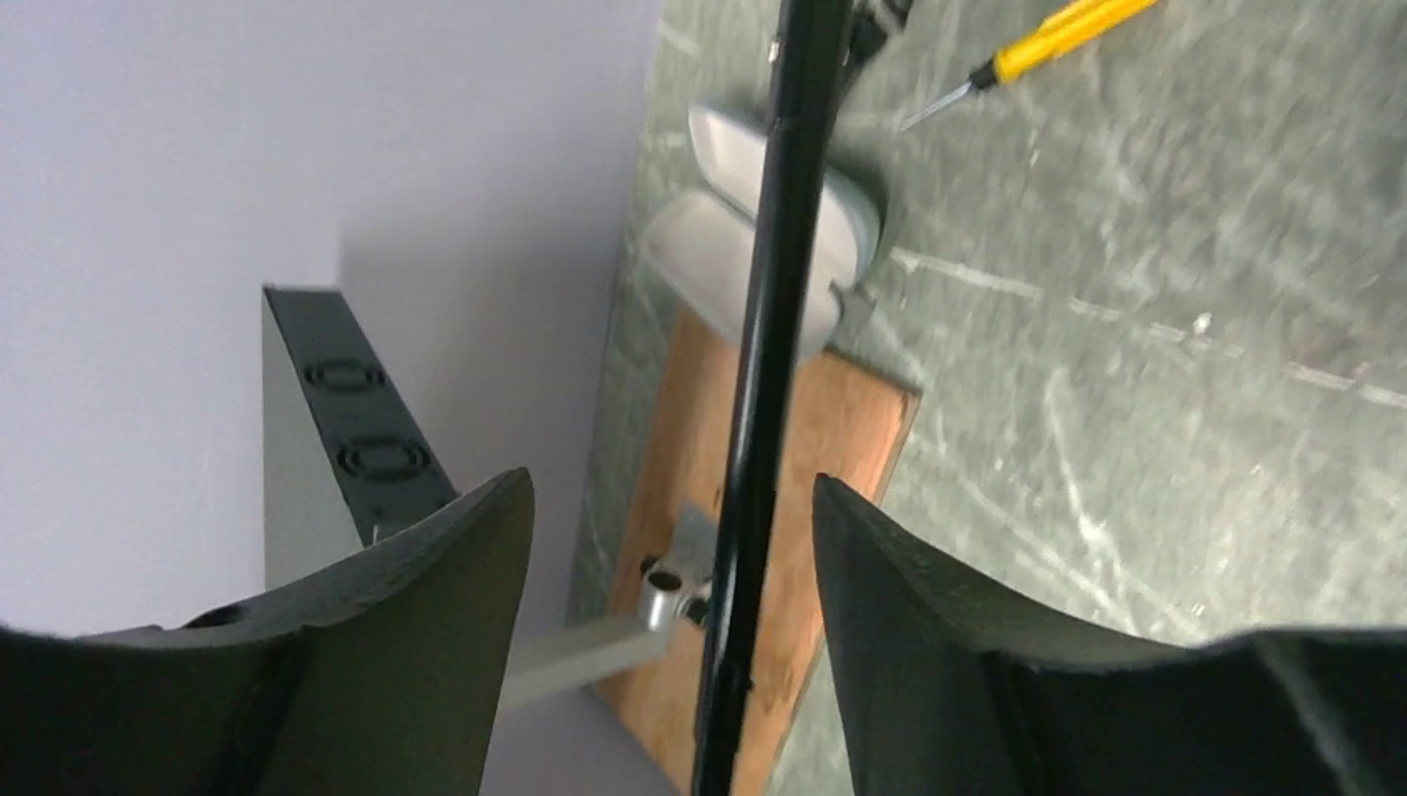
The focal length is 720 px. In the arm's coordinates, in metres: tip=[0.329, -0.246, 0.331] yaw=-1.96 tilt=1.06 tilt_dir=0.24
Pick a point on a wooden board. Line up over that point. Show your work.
Wooden board: pixel (851, 413)
Spot straight below the gripper: (1134, 399)
Error right in the picture ≈ -0.165 m
Error up in the picture ≈ -0.021 m
Picture right, in the arm's axes = (cos(yaw), sin(yaw)) = (cos(-1.96), sin(-1.96)) = (-0.379, -0.925)
Picture up, in the arm's axes = (-sin(yaw), cos(yaw)) = (0.925, -0.379)
Move = error right · picture right + error up · picture up = -0.165 · (-0.379, -0.925) + (-0.021) · (0.925, -0.379) = (0.043, 0.161) m
Target = tip + move = (0.329, -0.246) + (0.043, 0.161) = (0.372, -0.085) m
Distance to move = √(0.043² + 0.161²) = 0.167 m
Lined up to begin with (within 0.02 m)? 0.167 ≥ 0.02, so no
